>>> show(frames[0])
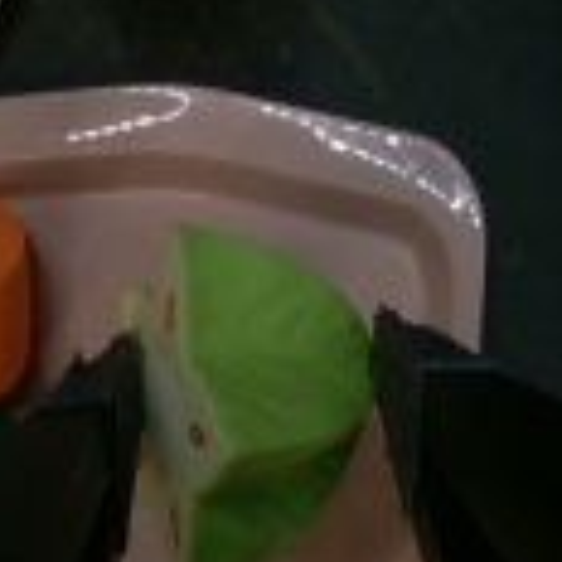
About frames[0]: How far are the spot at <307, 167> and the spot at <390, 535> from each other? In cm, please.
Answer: Approximately 7.6 centimetres.
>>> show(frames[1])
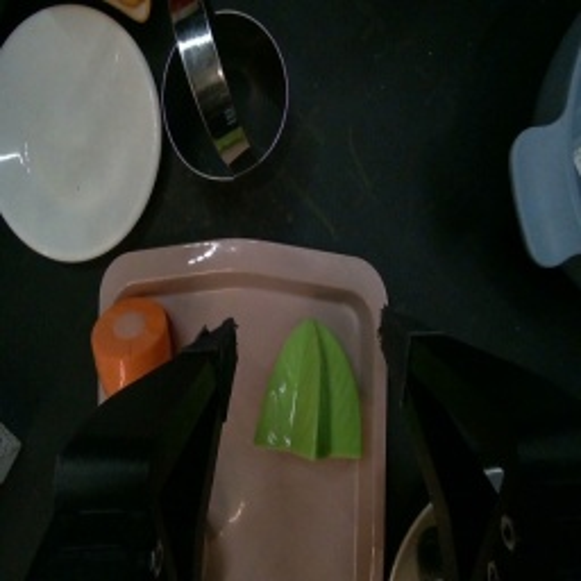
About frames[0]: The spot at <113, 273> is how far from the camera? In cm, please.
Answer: Approximately 21.2 centimetres.
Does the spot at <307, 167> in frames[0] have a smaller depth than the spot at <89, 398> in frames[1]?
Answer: Yes.
